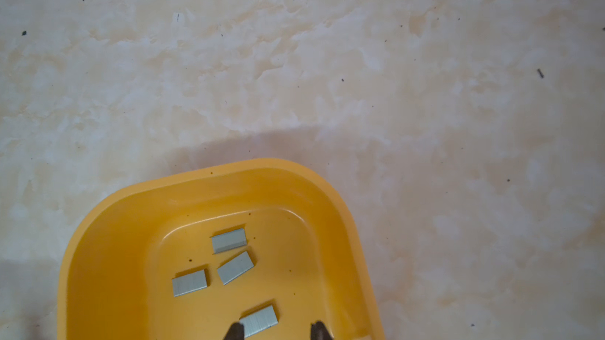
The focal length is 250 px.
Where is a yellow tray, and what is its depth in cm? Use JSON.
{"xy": [108, 279], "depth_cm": 15.8}
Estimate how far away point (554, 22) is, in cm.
21.3
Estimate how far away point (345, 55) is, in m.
0.221
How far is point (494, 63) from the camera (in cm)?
21.0
